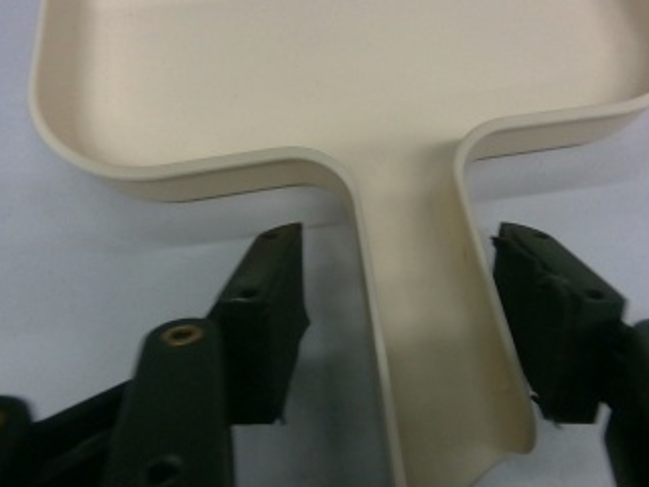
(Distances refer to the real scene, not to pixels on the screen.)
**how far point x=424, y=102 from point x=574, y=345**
3.2 inches

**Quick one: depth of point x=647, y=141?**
4.5 inches

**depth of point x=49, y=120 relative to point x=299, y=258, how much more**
0.9 inches

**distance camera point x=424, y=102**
4.9 inches

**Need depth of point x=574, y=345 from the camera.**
2.6 inches

